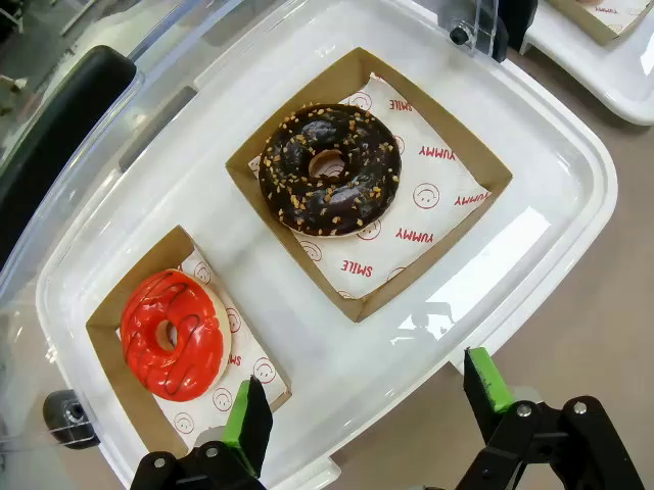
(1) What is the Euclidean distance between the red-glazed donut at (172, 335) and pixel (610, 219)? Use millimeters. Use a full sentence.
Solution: The estimated distance from pixel (610, 219) to the red-glazed donut at (172, 335) is 330 millimeters.
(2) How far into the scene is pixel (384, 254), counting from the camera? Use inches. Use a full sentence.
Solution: Pixel (384, 254) is at a depth of 9.3 inches.
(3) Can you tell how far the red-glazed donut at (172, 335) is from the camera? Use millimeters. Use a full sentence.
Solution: The range from the camera to the red-glazed donut at (172, 335) is 247 millimeters.
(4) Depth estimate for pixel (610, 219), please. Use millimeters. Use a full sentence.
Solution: From where the picture was taken, pixel (610, 219) is about 213 millimeters away.
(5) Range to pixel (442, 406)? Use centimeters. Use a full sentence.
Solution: Pixel (442, 406) has a depth from the camera of 22.5 centimeters.
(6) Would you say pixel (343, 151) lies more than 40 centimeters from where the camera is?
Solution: No
